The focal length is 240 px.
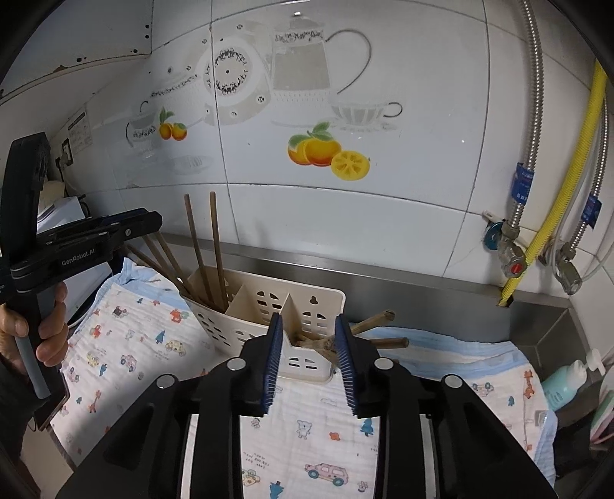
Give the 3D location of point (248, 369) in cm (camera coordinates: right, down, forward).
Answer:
(-2.1, 4.0, 7.9)

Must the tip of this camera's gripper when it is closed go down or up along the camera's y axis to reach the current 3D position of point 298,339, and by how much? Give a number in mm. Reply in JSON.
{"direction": "down", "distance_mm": 79}

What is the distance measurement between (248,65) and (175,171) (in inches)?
8.43

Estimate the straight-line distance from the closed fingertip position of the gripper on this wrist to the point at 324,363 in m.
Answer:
0.166

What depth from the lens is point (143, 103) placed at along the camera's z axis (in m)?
0.257

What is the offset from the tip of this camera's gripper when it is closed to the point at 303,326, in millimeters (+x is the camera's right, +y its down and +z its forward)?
(-5, 53, 188)

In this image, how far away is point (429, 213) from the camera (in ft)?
0.865

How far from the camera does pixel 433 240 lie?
0.284m

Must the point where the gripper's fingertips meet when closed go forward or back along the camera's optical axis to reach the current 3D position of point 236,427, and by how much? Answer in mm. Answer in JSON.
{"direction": "back", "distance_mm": 74}

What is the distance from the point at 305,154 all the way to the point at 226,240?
0.211m

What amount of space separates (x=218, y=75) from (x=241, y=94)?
0.155ft

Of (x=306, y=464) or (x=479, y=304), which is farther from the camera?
(x=479, y=304)

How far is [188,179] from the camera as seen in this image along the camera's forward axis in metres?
0.335

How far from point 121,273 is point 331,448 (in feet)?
2.057

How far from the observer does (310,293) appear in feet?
0.895

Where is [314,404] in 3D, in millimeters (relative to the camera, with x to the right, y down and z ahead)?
(12, 198, 284)

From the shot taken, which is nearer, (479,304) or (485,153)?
(485,153)

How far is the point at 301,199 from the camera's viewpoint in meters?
0.306

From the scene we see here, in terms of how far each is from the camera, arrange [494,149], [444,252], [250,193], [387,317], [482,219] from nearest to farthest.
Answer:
[387,317]
[494,149]
[482,219]
[444,252]
[250,193]

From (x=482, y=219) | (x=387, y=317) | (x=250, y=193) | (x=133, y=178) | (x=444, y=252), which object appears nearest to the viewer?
(x=387, y=317)

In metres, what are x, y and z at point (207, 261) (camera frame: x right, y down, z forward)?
(-0.175, 0.001, 0.395)

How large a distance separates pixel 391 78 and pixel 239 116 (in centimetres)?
18.9

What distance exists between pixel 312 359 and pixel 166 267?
0.202m

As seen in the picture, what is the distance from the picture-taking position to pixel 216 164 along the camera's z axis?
1.003 feet

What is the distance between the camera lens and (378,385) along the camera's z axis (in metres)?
0.071

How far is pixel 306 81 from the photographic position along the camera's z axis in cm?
20.7
